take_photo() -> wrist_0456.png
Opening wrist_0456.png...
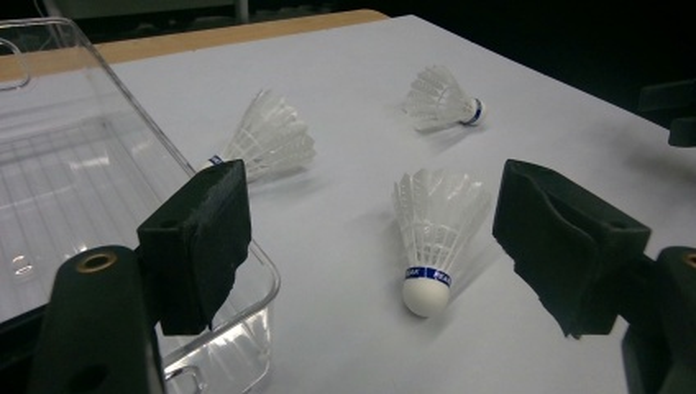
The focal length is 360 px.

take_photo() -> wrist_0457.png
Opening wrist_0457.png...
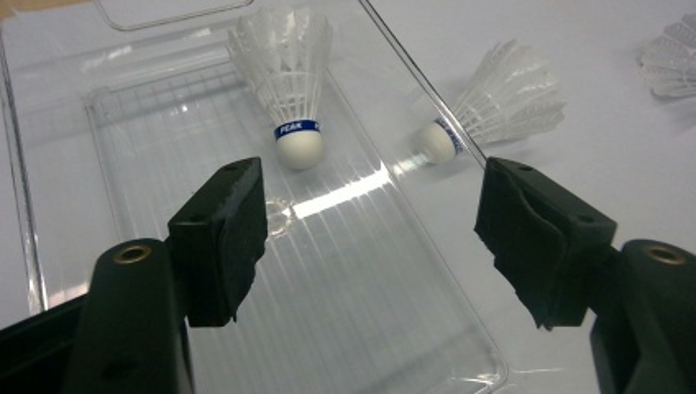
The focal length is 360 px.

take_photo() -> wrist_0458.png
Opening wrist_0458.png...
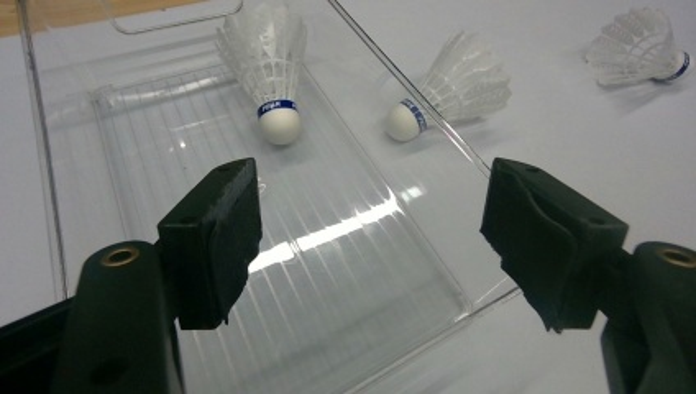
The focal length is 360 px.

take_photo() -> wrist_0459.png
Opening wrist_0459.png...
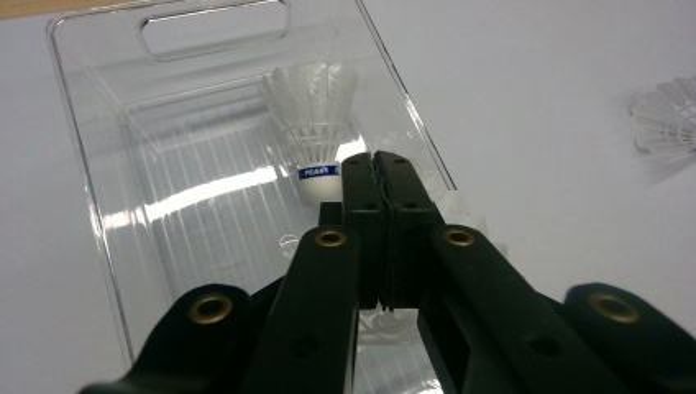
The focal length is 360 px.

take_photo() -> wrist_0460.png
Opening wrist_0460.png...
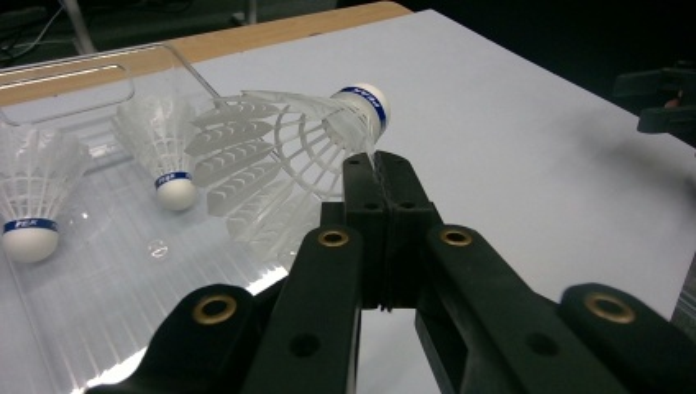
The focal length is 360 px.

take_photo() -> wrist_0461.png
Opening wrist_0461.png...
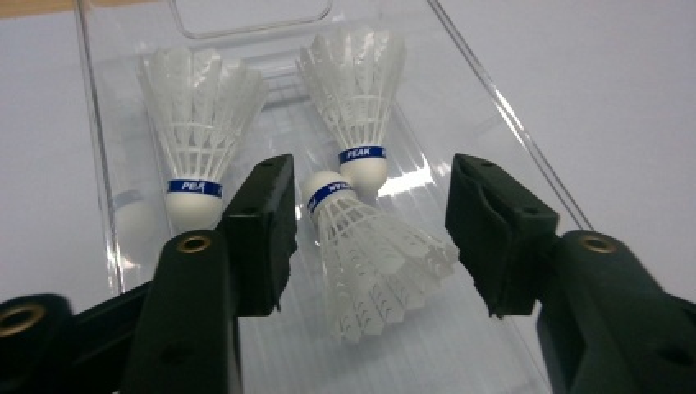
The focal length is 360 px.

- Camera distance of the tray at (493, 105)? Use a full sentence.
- From the look of it, the tray at (493, 105) is 10.0 in from the camera.
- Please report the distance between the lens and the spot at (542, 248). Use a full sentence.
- The spot at (542, 248) sits 3.0 in from the camera.
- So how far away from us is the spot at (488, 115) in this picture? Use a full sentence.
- The camera is separated from the spot at (488, 115) by 9.8 in.
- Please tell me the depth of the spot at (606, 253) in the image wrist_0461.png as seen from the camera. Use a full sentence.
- From where the picture was taken, the spot at (606, 253) in the image wrist_0461.png is about 2.7 in away.
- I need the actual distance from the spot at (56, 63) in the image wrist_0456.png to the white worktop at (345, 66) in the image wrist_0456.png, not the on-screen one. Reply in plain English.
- Straight-line distance, the spot at (56, 63) in the image wrist_0456.png to the white worktop at (345, 66) in the image wrist_0456.png: 11.2 in.
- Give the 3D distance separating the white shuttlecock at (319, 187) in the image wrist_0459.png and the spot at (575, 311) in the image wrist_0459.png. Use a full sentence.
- The actual distance between the white shuttlecock at (319, 187) in the image wrist_0459.png and the spot at (575, 311) in the image wrist_0459.png is close to 6.5 in.
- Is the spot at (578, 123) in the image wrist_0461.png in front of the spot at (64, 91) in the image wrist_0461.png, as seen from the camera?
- No.
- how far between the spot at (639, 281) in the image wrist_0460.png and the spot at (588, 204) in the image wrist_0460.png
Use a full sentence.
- The Euclidean distance from the spot at (639, 281) in the image wrist_0460.png to the spot at (588, 204) in the image wrist_0460.png measures 3.5 in.
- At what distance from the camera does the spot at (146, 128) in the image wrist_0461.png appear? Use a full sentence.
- In camera coordinates, the spot at (146, 128) in the image wrist_0461.png has a depth of 8.3 in.
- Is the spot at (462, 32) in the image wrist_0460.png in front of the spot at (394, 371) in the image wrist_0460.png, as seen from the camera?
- No.
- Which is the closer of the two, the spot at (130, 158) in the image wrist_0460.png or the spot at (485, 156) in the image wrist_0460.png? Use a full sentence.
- Out of the spot at (130, 158) in the image wrist_0460.png and the spot at (485, 156) in the image wrist_0460.png, closest to the camera is the spot at (130, 158) in the image wrist_0460.png.
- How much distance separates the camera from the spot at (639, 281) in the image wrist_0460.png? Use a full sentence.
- From where the picture was taken, the spot at (639, 281) in the image wrist_0460.png is about 12.1 in away.
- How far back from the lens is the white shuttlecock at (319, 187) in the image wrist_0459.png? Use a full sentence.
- Seen from the camera, the white shuttlecock at (319, 187) in the image wrist_0459.png lies at a depth of 8.5 in.
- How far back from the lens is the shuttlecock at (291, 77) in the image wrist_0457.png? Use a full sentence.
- Seen from the camera, the shuttlecock at (291, 77) in the image wrist_0457.png lies at a depth of 7.5 in.
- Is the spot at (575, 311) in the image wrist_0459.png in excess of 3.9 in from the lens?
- No.
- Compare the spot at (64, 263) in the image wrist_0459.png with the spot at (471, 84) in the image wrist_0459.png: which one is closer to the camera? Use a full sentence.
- Of the spot at (64, 263) in the image wrist_0459.png and the spot at (471, 84) in the image wrist_0459.png, nearest the camera position is the spot at (64, 263) in the image wrist_0459.png.
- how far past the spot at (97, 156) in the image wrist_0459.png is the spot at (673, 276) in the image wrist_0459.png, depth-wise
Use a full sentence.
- The front-to-back separation from the spot at (97, 156) in the image wrist_0459.png back to the spot at (673, 276) in the image wrist_0459.png is 1.9 in.
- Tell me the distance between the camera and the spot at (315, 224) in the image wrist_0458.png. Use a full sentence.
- The depth at the spot at (315, 224) in the image wrist_0458.png is 8.3 in.
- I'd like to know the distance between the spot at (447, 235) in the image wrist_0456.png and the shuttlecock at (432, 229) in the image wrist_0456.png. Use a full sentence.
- A straight line from the spot at (447, 235) in the image wrist_0456.png to the shuttlecock at (432, 229) in the image wrist_0456.png would be 0.4 in long.
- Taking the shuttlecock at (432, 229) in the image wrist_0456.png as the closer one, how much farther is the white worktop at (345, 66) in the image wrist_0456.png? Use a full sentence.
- With the shuttlecock at (432, 229) in the image wrist_0456.png set to zero depth, the white worktop at (345, 66) in the image wrist_0456.png sits at 9.1 in.
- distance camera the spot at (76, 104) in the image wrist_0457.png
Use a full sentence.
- The camera sees the spot at (76, 104) in the image wrist_0457.png at a depth of 8.6 in.
